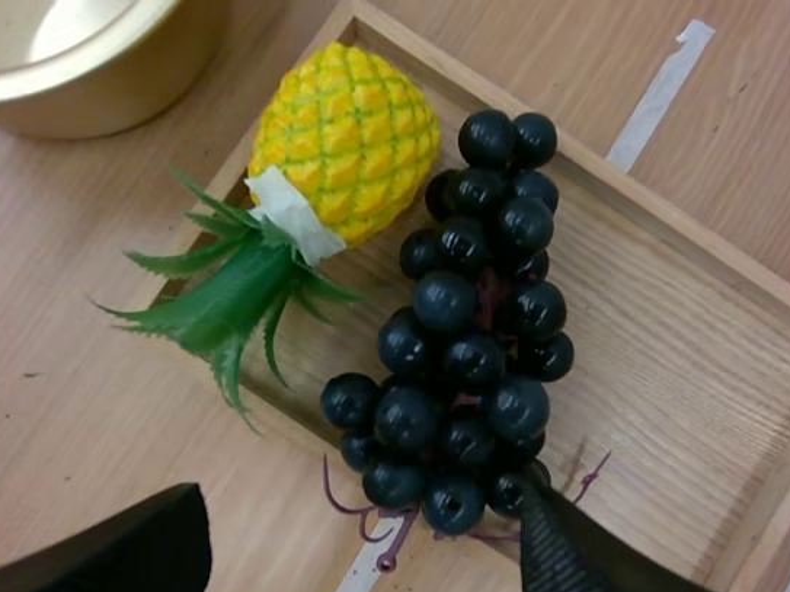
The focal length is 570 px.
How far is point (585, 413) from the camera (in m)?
0.23
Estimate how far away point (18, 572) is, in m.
0.07
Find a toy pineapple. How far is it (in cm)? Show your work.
Location: (345, 138)
Edges: (187, 350), (392, 68)
Span in pixels = √((392 - 187)² + (350 - 68)²) = 349 px
Physical span ≈ 11.3 cm
Depth = focal length × physical span / span in pixels = 570 × 11.3 / 349 = 18.5 cm
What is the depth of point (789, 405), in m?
0.23
